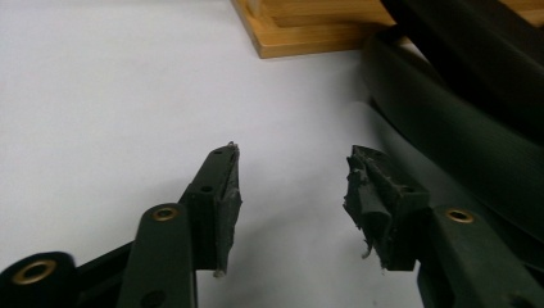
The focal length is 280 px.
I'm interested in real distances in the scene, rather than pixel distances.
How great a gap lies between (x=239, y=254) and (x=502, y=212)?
0.338ft

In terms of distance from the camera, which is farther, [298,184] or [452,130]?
[298,184]

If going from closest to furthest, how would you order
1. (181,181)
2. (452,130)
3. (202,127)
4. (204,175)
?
(204,175), (452,130), (181,181), (202,127)

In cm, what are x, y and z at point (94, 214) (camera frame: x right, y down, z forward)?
(-7.7, 2.6, 12.0)

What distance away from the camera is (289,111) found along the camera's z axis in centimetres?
17.2

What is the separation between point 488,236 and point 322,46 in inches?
6.99

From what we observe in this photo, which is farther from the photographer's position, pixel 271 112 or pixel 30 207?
pixel 271 112

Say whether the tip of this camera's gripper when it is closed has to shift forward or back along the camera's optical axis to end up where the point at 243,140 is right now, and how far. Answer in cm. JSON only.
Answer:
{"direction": "forward", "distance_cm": 4.1}

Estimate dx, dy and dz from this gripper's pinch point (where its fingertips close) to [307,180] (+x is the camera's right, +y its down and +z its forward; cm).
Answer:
(0.9, 0.6, 3.1)

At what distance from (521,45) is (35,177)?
0.734 feet

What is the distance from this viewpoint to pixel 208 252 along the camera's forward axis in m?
0.07

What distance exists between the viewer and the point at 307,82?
189mm

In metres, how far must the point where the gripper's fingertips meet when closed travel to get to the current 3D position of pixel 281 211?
0.03

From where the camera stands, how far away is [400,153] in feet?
0.54

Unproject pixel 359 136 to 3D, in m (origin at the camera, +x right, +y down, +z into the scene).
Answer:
(0.053, -0.011, 0.167)

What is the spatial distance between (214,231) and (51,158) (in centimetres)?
11.1

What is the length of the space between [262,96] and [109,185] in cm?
9.8

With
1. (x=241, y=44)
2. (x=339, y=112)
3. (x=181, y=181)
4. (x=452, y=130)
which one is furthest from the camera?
(x=241, y=44)

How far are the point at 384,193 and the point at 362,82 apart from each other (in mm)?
138

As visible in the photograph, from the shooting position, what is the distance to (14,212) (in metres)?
0.12

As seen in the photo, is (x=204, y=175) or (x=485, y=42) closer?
(x=204, y=175)

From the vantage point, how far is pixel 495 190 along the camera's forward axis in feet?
0.33

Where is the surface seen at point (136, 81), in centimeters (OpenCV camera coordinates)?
(-8.3, -4.4, 16.9)

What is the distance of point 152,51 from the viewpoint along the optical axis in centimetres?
18.7

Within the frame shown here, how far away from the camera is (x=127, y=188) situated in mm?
129

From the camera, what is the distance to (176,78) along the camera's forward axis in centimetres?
17.5

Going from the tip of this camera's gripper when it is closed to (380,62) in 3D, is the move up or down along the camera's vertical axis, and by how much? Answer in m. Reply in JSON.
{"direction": "up", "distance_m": 0.055}
